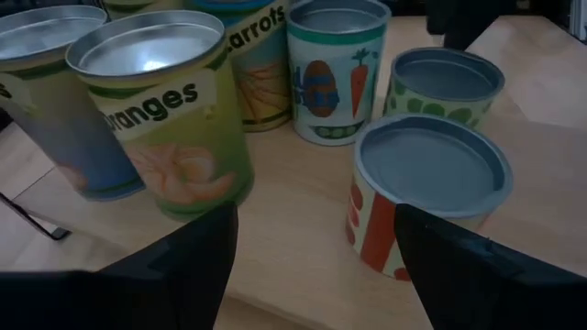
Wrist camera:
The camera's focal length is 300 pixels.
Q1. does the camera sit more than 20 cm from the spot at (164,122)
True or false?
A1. false

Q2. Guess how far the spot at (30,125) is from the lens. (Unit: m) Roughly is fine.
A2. 0.15 m

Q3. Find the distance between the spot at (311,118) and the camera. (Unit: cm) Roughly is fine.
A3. 22 cm

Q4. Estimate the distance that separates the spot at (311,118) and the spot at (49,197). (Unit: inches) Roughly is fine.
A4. 7 in

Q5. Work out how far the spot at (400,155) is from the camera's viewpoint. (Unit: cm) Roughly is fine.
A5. 14 cm

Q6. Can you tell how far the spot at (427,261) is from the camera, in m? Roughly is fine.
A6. 0.09 m

